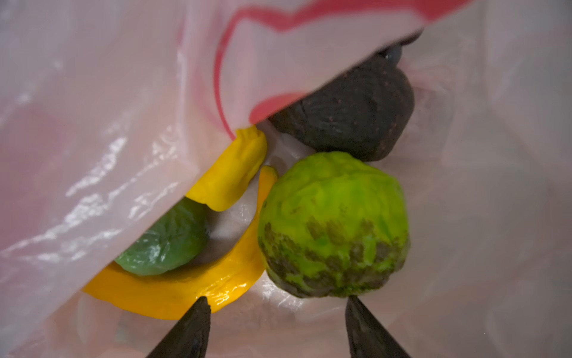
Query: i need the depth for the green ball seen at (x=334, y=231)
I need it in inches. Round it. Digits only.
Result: 3
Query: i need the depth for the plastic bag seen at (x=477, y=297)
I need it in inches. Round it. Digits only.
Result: 5
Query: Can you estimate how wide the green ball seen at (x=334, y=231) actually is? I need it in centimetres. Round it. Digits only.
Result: 6
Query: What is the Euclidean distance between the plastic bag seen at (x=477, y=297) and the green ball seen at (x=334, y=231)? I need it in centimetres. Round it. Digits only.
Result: 12
